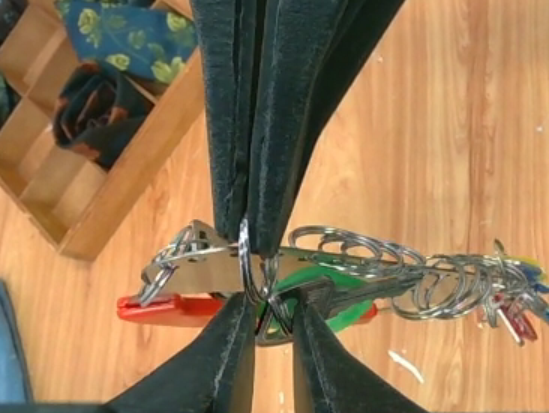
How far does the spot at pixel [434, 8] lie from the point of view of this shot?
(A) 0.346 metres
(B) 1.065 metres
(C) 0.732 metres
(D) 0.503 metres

D

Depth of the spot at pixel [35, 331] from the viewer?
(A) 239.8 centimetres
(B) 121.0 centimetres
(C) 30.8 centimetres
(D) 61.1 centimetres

D

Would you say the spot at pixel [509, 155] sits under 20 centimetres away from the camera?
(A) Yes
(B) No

B

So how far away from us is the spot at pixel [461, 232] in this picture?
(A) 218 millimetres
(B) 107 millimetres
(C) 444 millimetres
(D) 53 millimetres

C

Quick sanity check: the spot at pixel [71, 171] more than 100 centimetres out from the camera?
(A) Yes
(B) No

B

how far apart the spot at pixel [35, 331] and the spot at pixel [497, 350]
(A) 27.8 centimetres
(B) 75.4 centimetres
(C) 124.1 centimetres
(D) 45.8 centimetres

D

